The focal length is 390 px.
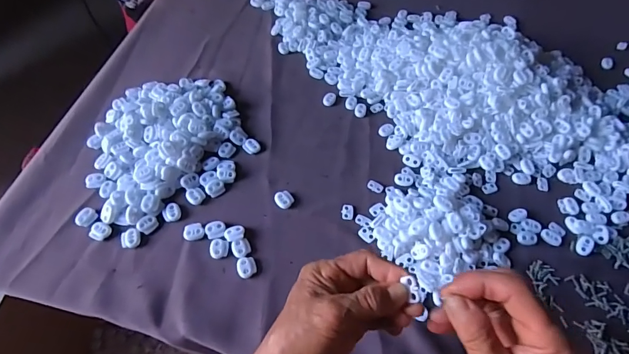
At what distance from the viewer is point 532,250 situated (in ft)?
1.44

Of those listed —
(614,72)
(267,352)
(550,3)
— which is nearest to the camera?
(267,352)

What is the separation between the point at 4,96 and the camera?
149.8 cm

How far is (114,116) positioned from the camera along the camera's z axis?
0.51 metres

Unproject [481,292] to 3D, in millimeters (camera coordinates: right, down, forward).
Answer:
(107, 74, 251)

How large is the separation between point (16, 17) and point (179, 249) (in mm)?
1556

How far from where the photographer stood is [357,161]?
50.1cm

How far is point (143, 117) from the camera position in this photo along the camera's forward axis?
1.642 feet

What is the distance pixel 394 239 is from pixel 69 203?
1.232 ft

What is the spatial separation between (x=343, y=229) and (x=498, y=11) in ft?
1.70

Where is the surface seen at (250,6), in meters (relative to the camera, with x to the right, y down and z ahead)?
(-0.109, -0.288, 0.664)

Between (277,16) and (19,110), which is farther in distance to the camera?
(19,110)

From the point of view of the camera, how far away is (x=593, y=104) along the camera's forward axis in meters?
0.54

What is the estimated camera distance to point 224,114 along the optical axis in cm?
52.0

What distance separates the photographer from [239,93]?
555 mm

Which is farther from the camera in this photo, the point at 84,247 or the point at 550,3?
the point at 550,3

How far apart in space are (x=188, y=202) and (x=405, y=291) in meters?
0.28

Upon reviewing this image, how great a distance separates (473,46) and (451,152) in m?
0.16

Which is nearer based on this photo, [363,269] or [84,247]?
[363,269]

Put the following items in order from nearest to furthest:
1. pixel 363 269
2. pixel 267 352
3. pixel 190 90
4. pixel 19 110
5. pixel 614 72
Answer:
pixel 267 352 → pixel 363 269 → pixel 190 90 → pixel 614 72 → pixel 19 110

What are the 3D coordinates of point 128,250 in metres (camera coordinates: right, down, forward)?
(-0.202, 0.080, 0.426)

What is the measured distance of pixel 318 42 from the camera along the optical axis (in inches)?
23.76

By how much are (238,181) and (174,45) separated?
277 millimetres
